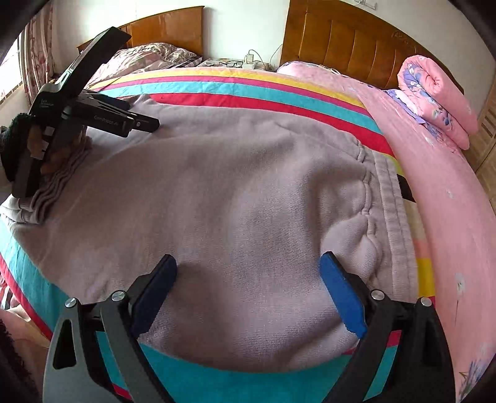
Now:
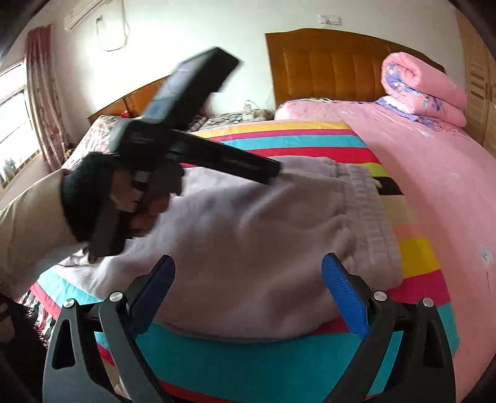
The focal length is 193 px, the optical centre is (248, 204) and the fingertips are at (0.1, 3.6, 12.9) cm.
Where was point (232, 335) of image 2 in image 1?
[229, 363]
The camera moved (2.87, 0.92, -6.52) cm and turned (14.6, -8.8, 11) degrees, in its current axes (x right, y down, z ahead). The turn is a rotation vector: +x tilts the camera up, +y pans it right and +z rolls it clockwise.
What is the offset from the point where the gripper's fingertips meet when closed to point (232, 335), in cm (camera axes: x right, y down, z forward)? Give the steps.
Match in image 1: (229, 363)
Lens distortion: too large to triangulate
Depth ~ 12.5 cm
Right of the camera ~ -1.2 cm
Down from the camera ~ 10.2 cm
From the fingertips = (right, down, depth) - fingertips = (-1.2, 10.2, 12.5) - (0.1, 3.6, 12.9) = (-1.3, 6.6, -0.4) cm
Is that point where the fingertips would close? no
